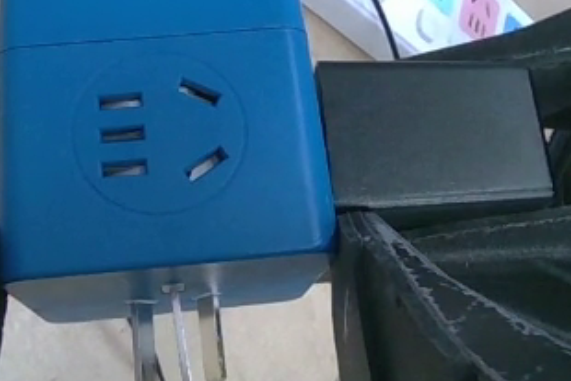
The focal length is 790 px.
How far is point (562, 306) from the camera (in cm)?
18.2
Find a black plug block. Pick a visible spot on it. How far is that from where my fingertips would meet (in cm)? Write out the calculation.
Where the fingertips would meet: pixel (183, 225), depth ~ 14.8 cm
Black plug block: pixel (433, 129), depth ~ 15.4 cm
Forward = object depth - fingertip depth = 15.4 - 14.8 = 0.6 cm
Right of the fingertips ~ 4.8 cm
Down from the fingertips ~ -1.8 cm
Distance = sqrt(forward**2 + right**2 + down**2) = sqrt(0.6**2 + 4.8**2 + (-1.8)**2) = 5.2 cm
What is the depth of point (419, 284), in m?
0.107
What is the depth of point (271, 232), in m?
0.134
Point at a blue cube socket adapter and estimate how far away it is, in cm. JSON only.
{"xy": [163, 157], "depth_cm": 13.8}
